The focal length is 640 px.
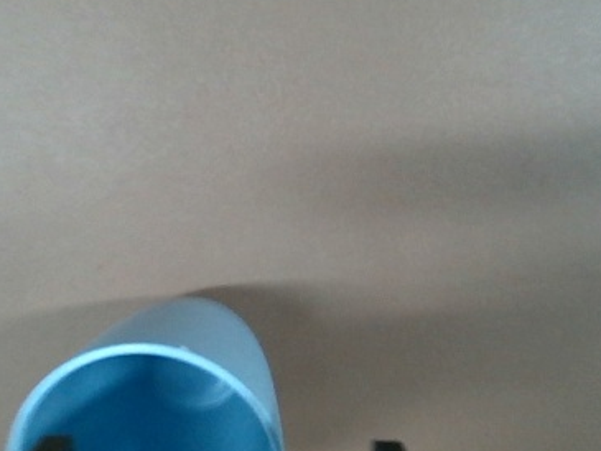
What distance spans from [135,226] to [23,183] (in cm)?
5.1

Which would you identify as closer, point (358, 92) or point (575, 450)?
point (358, 92)

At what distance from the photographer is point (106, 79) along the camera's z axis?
26.2 cm

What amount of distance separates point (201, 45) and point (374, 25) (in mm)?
71

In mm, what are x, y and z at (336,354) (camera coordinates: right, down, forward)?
(16, 57, 282)

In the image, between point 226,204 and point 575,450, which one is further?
point 575,450

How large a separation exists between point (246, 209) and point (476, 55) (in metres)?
0.11

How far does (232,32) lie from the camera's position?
0.860 feet

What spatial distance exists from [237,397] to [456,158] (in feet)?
0.46

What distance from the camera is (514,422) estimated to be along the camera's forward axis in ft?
0.95

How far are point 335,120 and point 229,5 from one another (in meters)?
0.06

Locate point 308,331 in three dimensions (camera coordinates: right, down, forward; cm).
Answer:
(0.3, 4.7, 28.0)

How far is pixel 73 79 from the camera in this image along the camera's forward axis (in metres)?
0.26

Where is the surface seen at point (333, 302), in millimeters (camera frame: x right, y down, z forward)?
(14, 33, 279)

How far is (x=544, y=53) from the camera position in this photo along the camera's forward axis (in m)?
0.27

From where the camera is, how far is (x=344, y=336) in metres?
0.28

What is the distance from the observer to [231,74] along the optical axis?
0.26 metres

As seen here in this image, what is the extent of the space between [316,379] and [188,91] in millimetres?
137

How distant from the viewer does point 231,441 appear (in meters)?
0.25

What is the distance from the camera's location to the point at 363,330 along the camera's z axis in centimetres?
28.1
